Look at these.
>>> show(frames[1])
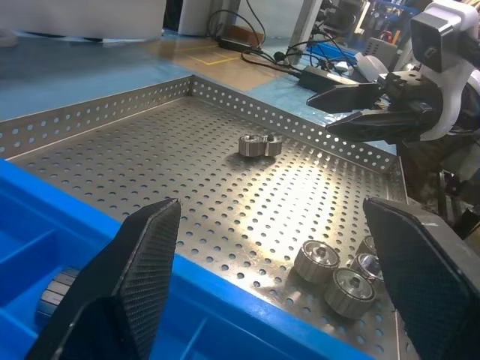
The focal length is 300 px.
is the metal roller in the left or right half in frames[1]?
right
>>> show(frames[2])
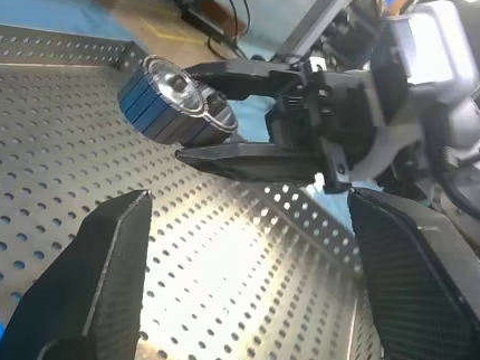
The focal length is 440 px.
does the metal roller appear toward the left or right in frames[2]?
left
